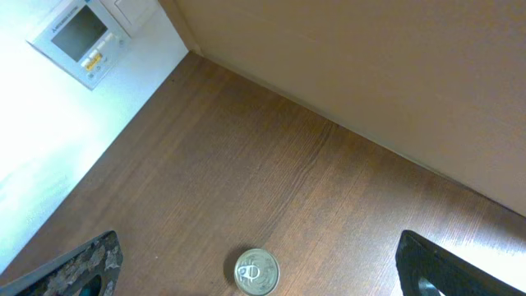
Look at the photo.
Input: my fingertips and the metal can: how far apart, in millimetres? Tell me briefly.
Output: Something like 389 millimetres.
